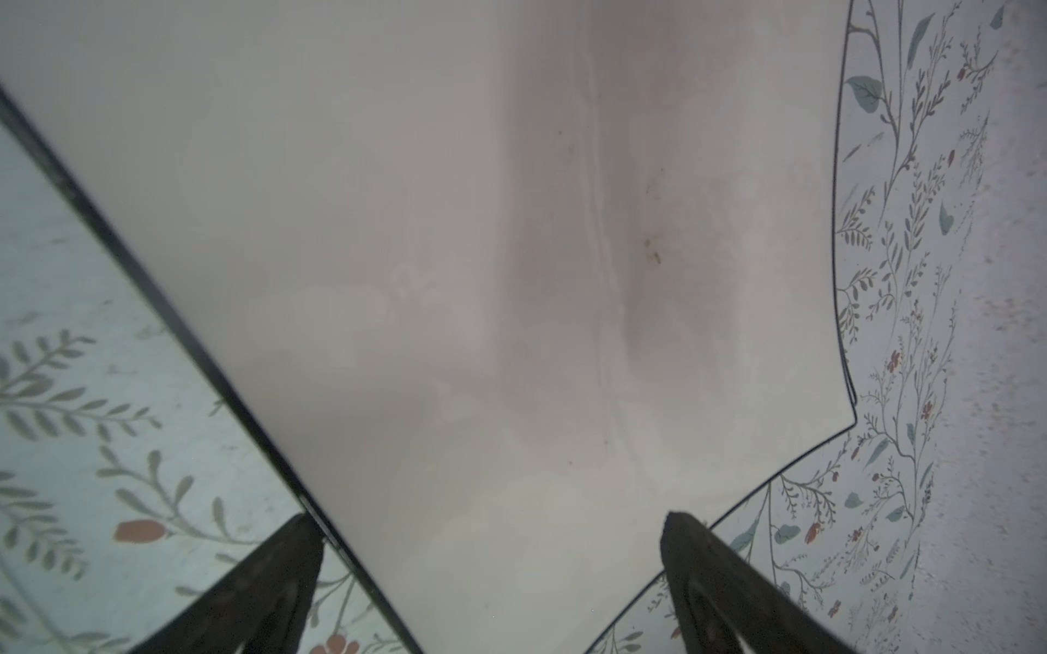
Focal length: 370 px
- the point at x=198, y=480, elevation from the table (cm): 0.0
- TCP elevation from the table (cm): 4.5
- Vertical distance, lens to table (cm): 11.7
